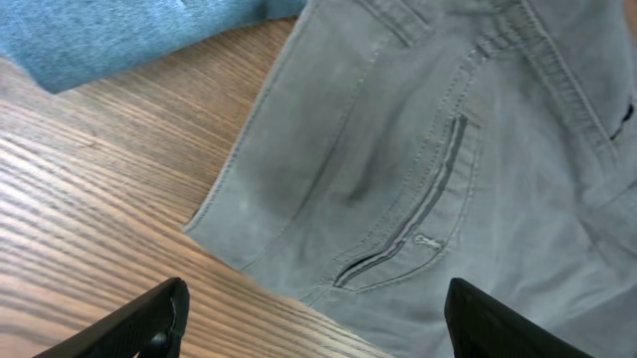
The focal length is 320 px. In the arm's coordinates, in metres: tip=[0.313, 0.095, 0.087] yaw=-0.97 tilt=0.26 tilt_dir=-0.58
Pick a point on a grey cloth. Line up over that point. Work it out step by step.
Grey cloth: at (432, 163)
Where the gripper would land: (274, 172)
Error right in the picture ≈ 0.108 m
Error up in the picture ≈ -0.001 m
Picture right, in the arm's axes = (cos(yaw), sin(yaw)) = (cos(-0.97), sin(-0.97)) = (0.565, -0.825)
Picture up, in the arm's axes = (-sin(yaw), cos(yaw)) = (0.825, 0.565)
Move = error right × picture right + error up × picture up = 0.108 × (0.565, -0.825) + (-0.001) × (0.825, 0.565) = (0.060, -0.090) m
Goal = tip + move = (0.313, 0.095) + (0.060, -0.090) = (0.373, 0.005) m
Distance to move = √(0.060² + (-0.090)²) = 0.108 m
Lined up already (within 0.02 m)? 0.108 ≥ 0.02, so no
